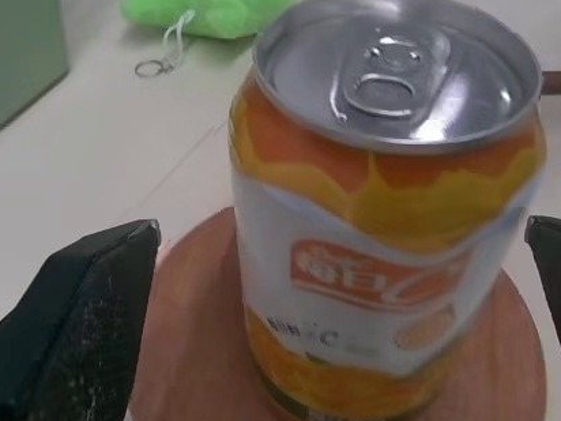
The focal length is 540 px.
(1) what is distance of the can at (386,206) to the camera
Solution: It's about 3.6 in away.
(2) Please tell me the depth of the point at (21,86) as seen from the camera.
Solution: That's 11.5 in.
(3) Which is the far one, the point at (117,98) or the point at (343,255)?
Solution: The point at (117,98) is deeper.
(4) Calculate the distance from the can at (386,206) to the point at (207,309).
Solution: approx 4.8 in
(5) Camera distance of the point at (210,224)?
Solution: Approximately 8.9 in.
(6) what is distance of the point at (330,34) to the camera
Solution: 4.5 in or so.
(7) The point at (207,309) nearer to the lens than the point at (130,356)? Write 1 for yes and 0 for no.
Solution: 0
